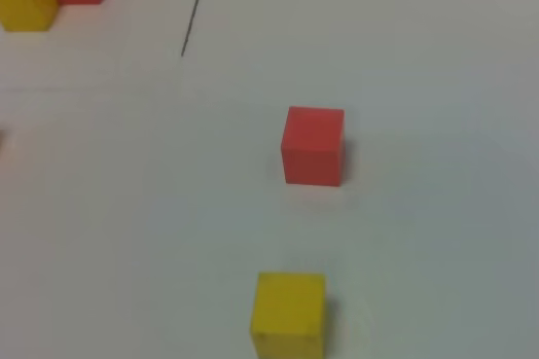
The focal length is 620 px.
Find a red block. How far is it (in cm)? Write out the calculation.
Position in the image: (312, 144)
Opposite edges: (310, 184), (314, 108)
Apparent size = sqrt((314 - 310)**2 + (184 - 108)**2) = 76 px
Physical size ~ 5.5 cm
Depth = focal length * physical size / apparent size = 620 * 5.5 / 76 = 44.9 cm
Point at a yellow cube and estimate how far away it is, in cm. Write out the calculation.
Position in the image: (289, 303)
Opposite edges: (252, 316), (323, 318)
Apparent size = sqrt((323 - 252)**2 + (318 - 316)**2) = 71 px
Physical size ~ 4.1 cm
Depth = focal length * physical size / apparent size = 620 * 4.1 / 71 = 35.8 cm
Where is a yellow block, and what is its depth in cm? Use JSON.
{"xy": [22, 13], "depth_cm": 57.4}
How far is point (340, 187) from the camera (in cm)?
47.2
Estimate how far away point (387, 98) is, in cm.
52.8
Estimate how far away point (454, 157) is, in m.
0.487
